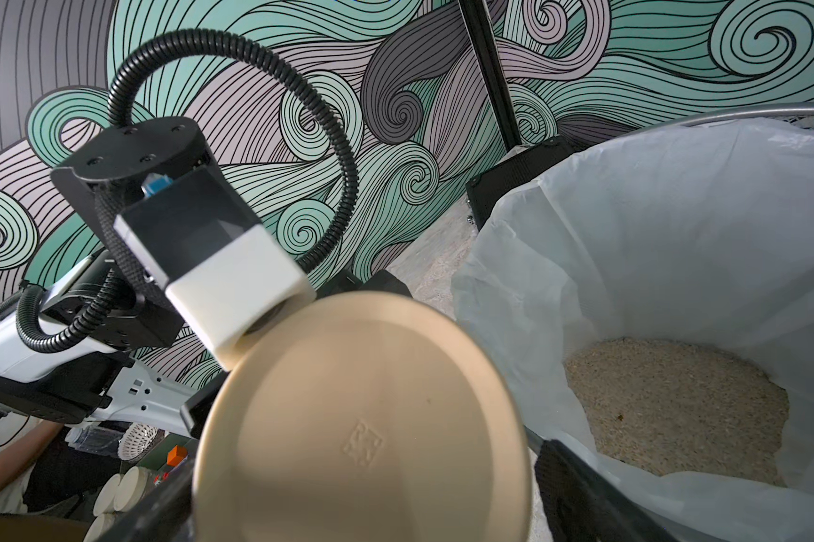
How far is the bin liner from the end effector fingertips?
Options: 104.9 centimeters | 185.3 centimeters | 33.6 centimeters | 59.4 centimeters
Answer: 33.6 centimeters
